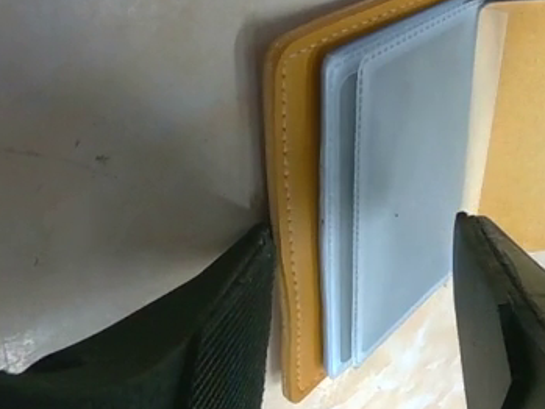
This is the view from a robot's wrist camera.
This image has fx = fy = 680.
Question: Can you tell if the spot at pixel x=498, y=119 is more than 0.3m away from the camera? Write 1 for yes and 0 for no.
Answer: 0

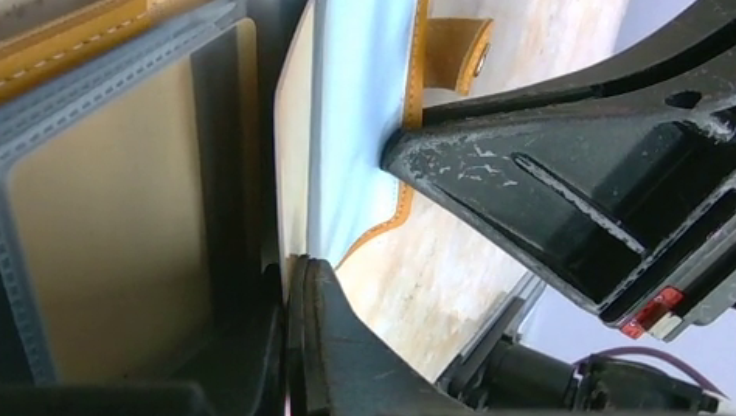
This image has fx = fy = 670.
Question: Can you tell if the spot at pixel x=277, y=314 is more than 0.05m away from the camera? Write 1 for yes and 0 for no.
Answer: 1

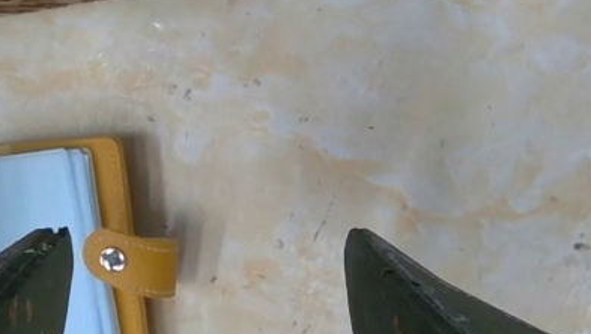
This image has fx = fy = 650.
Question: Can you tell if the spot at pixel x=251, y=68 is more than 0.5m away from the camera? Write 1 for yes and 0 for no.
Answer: 0

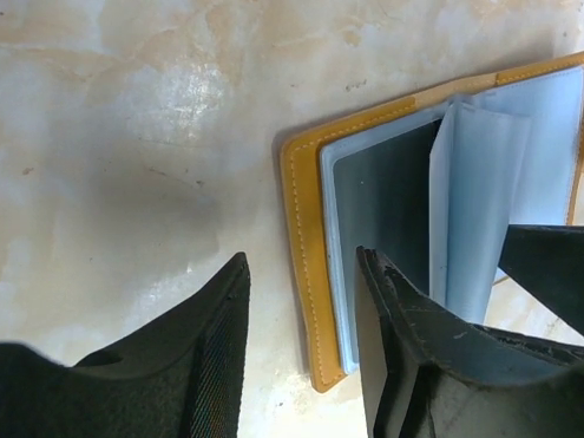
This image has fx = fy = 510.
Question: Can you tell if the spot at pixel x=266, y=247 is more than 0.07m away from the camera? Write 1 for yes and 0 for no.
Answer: 1

